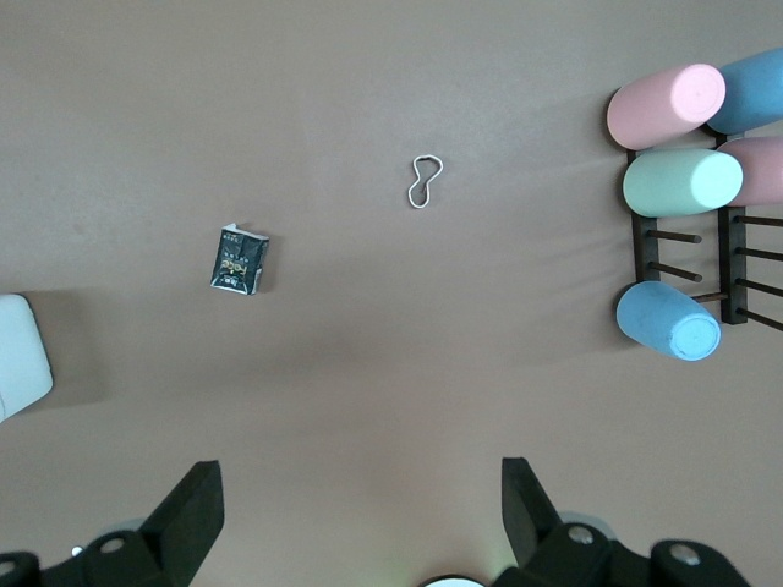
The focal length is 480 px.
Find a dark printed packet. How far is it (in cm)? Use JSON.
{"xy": [237, 269], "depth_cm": 58.3}
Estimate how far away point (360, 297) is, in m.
0.611
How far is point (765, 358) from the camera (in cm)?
62.3
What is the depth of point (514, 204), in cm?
58.3
